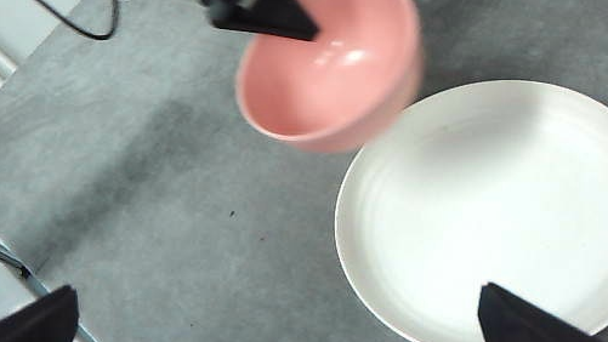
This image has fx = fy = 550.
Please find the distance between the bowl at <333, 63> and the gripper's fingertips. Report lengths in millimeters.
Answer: 308 millimetres
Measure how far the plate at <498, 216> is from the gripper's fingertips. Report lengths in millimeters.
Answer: 283 millimetres
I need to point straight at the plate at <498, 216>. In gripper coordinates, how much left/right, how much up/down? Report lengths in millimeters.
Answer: right 146 millimetres, down 89 millimetres
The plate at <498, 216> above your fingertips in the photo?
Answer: yes
